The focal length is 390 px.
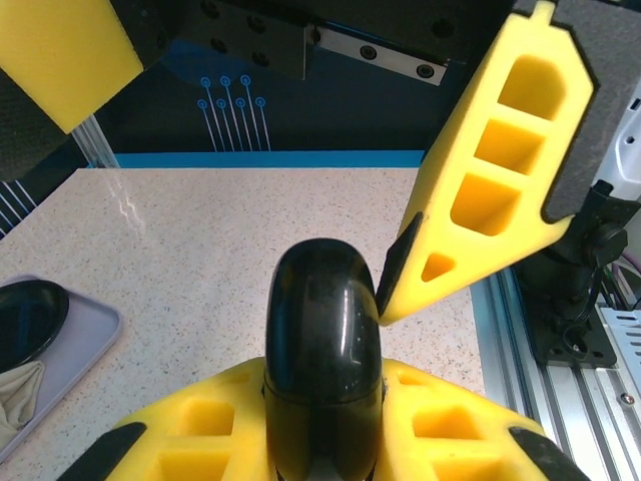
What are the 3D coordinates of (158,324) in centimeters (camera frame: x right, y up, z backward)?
(-19.0, -9.9, -45.6)

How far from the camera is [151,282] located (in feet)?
1.669

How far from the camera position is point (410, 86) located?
0.619 metres

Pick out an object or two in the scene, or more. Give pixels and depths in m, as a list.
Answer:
- glossy black round charging case [323, 342]: 0.059 m

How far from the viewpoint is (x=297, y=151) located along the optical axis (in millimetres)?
732

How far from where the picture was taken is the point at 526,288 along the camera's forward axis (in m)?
0.425

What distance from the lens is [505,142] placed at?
0.075 metres

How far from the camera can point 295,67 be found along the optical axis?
13.2 cm

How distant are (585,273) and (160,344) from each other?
45.0 cm

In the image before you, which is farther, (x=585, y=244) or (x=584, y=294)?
(x=584, y=294)

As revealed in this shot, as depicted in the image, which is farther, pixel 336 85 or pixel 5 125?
pixel 336 85

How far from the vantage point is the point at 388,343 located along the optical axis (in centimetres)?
40.6

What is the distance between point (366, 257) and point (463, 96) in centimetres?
42.2

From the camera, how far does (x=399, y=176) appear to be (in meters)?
0.623

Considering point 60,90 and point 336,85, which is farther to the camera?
point 336,85

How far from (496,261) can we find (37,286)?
579 millimetres

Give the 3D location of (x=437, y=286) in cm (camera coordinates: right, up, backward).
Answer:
(2.2, -0.9, -7.3)

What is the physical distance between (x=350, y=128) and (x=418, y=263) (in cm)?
64.4
